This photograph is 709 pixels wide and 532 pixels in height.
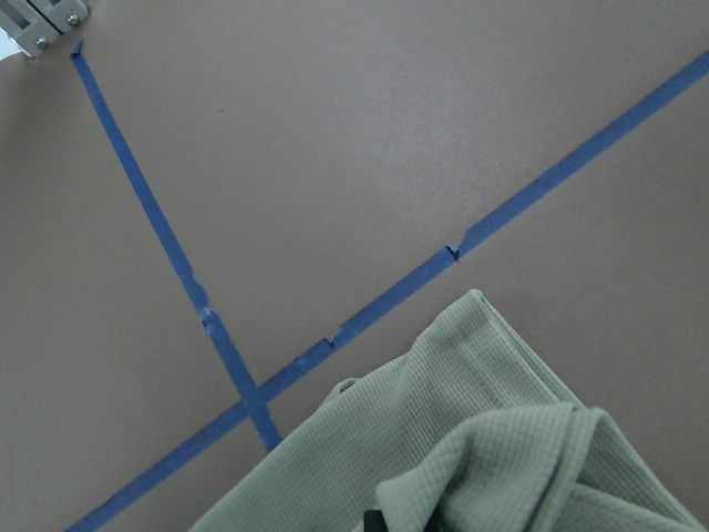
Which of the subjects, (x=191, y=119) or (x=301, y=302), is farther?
(x=191, y=119)

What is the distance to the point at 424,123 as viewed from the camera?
29.7 centimetres

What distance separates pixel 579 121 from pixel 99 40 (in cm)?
38.6

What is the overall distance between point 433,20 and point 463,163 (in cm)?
11.1

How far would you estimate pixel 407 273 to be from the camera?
0.263 metres

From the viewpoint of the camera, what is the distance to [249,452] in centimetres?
24.8

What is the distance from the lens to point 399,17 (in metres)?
0.336

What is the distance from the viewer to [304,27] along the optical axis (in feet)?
1.180

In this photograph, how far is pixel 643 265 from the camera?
23.1 centimetres

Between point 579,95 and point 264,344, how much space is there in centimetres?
21.4

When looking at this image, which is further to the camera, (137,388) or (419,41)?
(419,41)

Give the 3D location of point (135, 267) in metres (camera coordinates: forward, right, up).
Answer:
(0.320, -0.137, -0.002)

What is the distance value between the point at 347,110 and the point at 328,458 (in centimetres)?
20.3

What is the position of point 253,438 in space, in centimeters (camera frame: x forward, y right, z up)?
(25.1, -5.0, -8.5)

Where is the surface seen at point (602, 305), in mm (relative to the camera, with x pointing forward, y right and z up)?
(230, 110, -18)

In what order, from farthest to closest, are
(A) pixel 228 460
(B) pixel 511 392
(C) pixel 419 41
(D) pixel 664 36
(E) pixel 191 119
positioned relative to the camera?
(E) pixel 191 119 → (C) pixel 419 41 → (D) pixel 664 36 → (A) pixel 228 460 → (B) pixel 511 392

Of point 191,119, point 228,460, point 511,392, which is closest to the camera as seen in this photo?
point 511,392

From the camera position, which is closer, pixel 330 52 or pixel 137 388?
pixel 137 388

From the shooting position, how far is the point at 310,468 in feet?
0.759

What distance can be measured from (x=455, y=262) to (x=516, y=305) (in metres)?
0.037

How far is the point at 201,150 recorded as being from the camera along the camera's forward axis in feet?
1.125

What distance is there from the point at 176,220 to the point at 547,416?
24.5 centimetres

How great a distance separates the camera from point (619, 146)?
256mm
